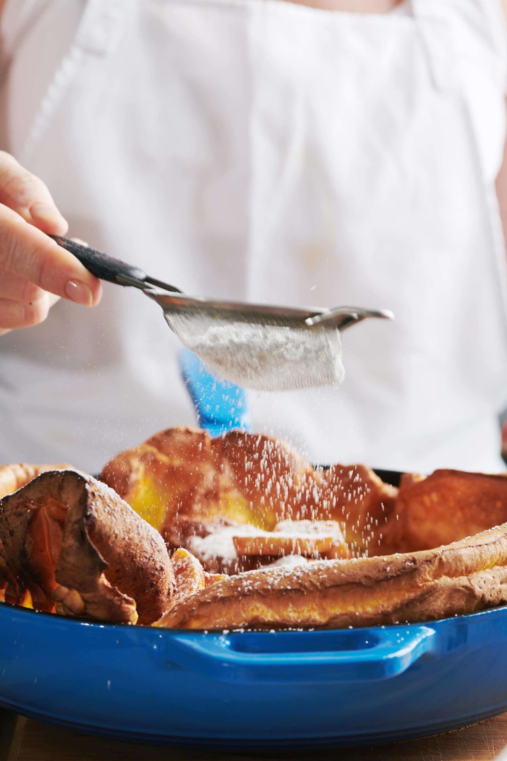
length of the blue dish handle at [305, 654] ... 9.8 centimeters
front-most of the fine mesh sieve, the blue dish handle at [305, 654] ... The blue dish handle
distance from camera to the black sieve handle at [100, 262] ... 57.8 centimeters
